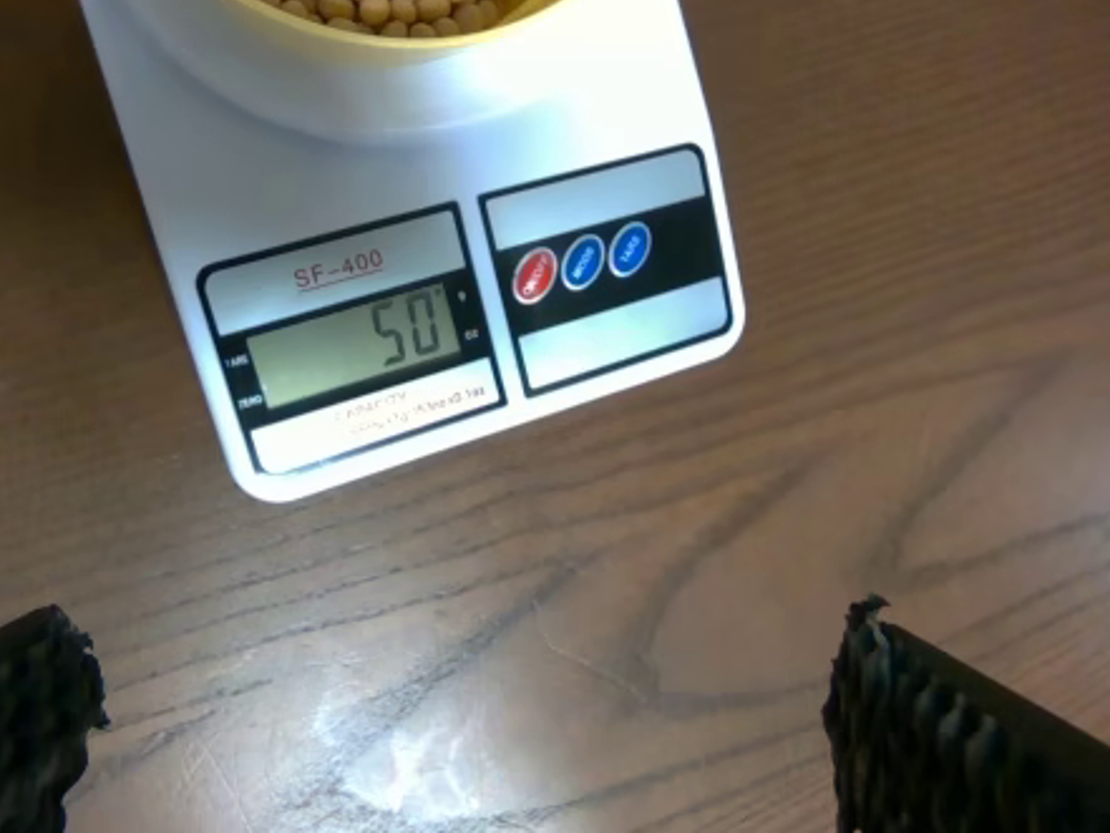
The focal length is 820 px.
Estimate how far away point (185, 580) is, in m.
0.215
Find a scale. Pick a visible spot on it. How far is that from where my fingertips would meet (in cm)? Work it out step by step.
Where the fingertips would meet: pixel (463, 670), depth ≈ 9.5 cm
Scale: pixel (449, 280), depth ≈ 21.2 cm
Ahead = object depth - fingertip depth = 21.2 - 9.5 = 11.7 cm
Right of the fingertips ≈ -0.5 cm
Down from the fingertips ≈ -6.0 cm
Total distance = √(ahead² + right² + down²) = √(11.7² + (-0.5)² + (-6.0)²) = 13.2 cm
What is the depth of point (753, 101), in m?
0.258
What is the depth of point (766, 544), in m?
0.261
